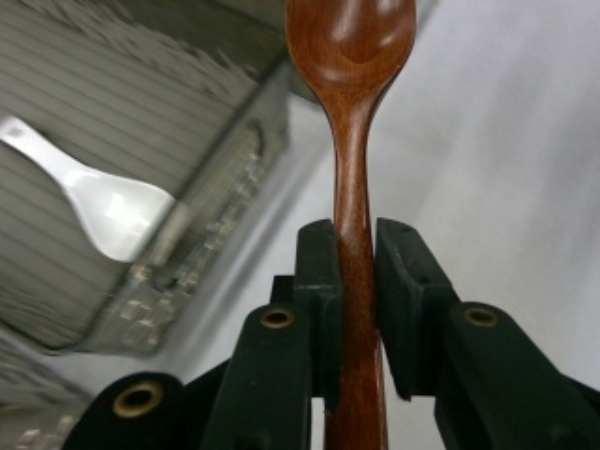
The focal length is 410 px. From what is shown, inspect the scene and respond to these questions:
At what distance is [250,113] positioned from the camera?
170mm

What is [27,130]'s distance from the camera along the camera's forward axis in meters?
0.232

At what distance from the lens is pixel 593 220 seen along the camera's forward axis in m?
0.230

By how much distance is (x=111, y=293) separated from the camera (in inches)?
5.46

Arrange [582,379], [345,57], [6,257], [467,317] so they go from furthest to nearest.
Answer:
[6,257] > [582,379] > [345,57] > [467,317]

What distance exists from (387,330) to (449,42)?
26.0 cm

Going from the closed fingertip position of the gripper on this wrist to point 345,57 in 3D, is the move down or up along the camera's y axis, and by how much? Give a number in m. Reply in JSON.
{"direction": "up", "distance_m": 0.046}

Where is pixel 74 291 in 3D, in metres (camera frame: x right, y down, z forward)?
(-0.116, 0.034, 0.215)

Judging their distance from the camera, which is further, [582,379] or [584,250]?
[584,250]

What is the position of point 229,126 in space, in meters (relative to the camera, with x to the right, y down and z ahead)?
(-0.027, -0.039, 0.161)

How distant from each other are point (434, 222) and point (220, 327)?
0.131 meters

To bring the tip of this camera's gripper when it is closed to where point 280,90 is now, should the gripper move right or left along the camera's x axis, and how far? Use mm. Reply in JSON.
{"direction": "left", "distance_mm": 24}

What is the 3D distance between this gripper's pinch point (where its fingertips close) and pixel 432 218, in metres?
0.133

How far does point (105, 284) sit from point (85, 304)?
1.4 cm

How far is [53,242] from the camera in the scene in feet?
0.735

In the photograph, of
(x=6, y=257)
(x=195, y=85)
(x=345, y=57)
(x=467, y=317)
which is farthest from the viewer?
(x=195, y=85)

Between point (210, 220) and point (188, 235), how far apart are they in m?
0.018

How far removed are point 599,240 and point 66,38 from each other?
1.169 feet

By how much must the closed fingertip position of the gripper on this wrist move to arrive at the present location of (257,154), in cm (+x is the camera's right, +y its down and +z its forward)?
(-3.6, -4.3, 9.3)

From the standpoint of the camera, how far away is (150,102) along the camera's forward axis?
256 mm

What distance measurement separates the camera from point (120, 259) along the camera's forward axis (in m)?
0.200

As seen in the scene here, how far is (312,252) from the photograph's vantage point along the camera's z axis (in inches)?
3.22

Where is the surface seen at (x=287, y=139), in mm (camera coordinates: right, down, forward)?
(-7, -50, 241)

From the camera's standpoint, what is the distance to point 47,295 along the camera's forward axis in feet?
0.703

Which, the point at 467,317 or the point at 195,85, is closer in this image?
the point at 467,317

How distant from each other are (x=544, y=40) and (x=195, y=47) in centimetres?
24.0

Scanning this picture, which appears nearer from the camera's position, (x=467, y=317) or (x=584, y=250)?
(x=467, y=317)
